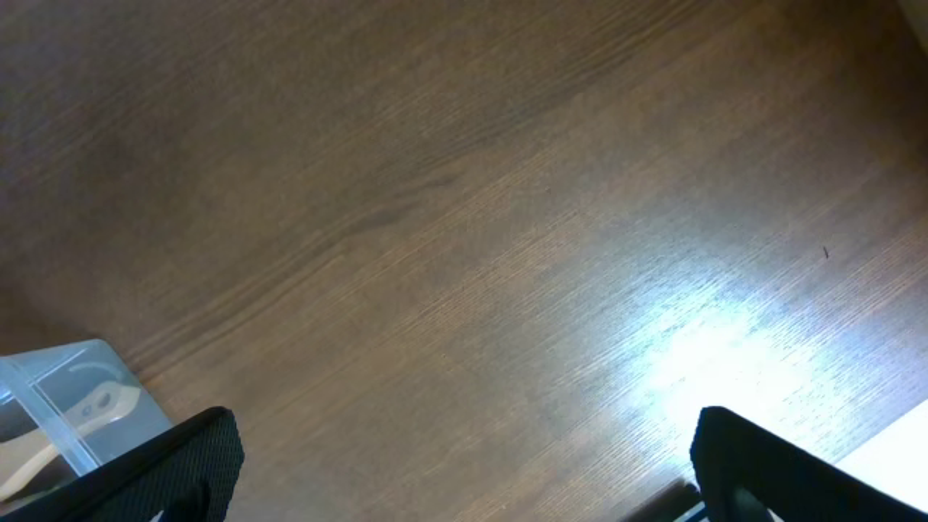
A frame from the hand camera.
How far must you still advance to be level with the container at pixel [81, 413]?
6 in
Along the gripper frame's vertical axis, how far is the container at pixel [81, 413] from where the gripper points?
down: 5 in
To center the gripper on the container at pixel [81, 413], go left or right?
left
